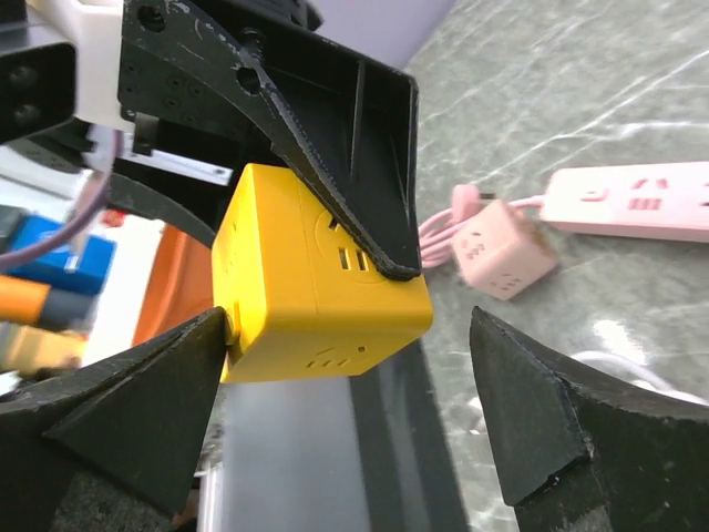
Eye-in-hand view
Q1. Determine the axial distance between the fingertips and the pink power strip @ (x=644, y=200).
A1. 5.1 in.

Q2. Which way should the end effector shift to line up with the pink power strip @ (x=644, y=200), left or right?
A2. Right.

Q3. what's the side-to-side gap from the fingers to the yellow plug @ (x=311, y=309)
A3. Left: 0.4 in.

